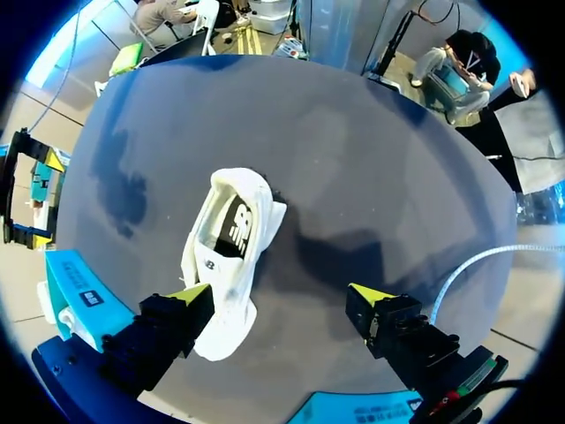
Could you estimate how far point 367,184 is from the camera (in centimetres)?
27.0

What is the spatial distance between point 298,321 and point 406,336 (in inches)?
9.45

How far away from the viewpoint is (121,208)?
0.298 m

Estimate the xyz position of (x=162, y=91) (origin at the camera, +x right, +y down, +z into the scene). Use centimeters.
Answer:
(-29.5, -31.1, 31.7)

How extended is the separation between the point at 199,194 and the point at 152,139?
19.4cm

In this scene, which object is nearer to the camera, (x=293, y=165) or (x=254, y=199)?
(x=254, y=199)

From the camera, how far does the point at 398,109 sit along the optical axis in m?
0.277

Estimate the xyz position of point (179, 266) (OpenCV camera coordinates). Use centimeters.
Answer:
(-17.4, 8.6, 27.9)

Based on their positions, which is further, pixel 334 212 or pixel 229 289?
pixel 334 212

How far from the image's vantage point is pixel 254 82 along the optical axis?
0.299 meters

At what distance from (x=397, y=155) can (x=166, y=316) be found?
14.24 inches

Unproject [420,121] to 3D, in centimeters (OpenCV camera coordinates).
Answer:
(29.2, -19.9, 27.2)

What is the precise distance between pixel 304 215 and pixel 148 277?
1.031 feet

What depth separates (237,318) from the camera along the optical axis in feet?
0.661

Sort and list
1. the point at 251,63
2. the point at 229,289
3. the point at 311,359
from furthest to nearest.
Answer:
the point at 251,63
the point at 311,359
the point at 229,289

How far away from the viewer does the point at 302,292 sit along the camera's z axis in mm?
263

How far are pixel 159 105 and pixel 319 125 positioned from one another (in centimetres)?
36.9

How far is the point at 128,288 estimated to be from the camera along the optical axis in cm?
28.3

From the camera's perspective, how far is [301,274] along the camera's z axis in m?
0.266

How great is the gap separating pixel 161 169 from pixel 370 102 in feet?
1.379

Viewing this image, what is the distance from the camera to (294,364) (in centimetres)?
25.2

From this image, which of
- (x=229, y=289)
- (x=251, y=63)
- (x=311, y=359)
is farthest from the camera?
(x=251, y=63)

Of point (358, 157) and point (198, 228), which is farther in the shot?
point (358, 157)
